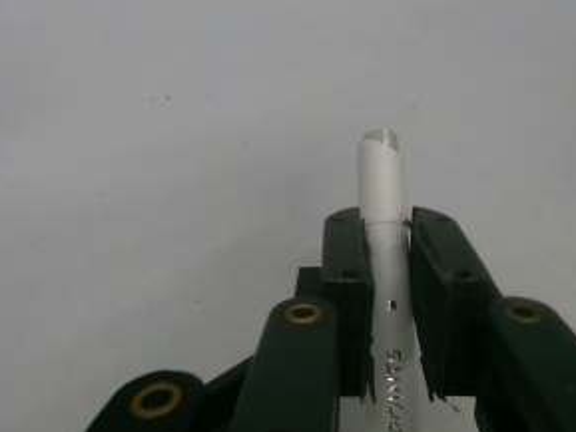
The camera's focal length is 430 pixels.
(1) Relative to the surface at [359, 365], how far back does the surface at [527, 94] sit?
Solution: Looks like 129mm.
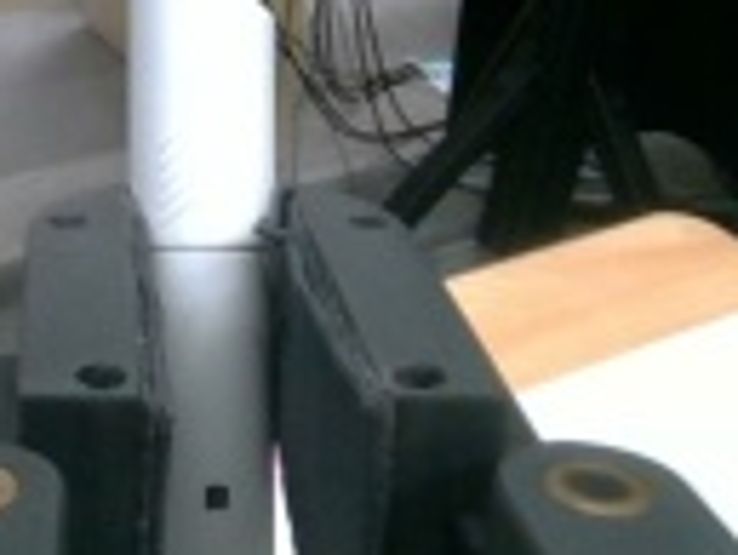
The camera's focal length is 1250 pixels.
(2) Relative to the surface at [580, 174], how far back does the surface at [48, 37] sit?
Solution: Looks like 421mm.
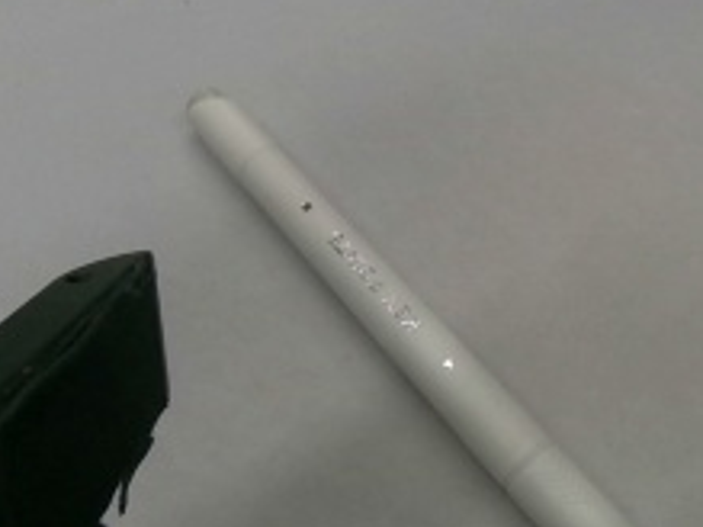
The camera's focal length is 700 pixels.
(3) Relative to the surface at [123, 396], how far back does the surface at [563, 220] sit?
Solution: Looks like 83mm.
